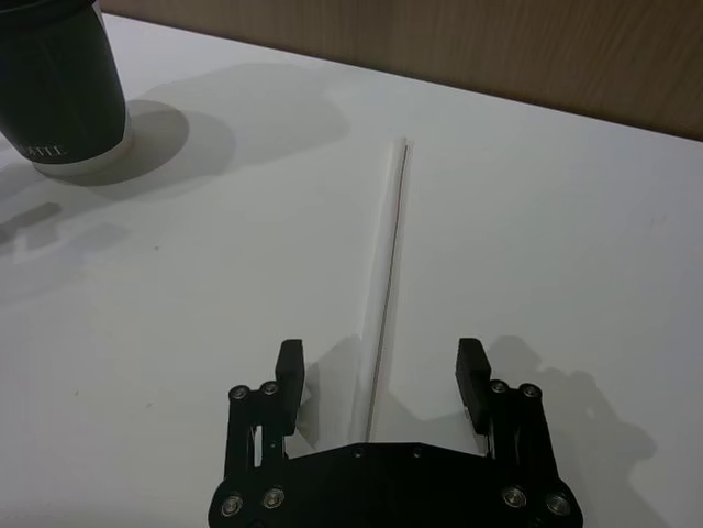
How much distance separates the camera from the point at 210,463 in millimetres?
162

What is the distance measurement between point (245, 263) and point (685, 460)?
0.209 m

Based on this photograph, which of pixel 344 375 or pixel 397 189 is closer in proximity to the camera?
pixel 344 375

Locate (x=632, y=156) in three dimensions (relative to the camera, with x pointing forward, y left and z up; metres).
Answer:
(0.286, -0.186, 0.072)

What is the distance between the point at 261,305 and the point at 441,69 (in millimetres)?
239

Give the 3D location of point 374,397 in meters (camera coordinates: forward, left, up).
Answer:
(0.181, -0.009, -0.056)

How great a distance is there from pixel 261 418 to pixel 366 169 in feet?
0.567

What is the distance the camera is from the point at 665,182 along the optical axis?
27.2cm

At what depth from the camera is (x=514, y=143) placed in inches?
11.44

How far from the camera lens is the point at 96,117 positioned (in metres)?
0.237

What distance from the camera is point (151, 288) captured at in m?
0.210

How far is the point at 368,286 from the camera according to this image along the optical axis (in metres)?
0.216

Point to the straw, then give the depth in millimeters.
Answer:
(387, 253), 229 millimeters

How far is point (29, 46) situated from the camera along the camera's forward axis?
0.637 ft

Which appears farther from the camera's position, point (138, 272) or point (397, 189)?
point (397, 189)

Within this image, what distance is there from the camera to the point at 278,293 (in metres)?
0.211

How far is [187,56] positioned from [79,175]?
0.161 meters

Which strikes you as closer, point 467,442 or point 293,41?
point 467,442
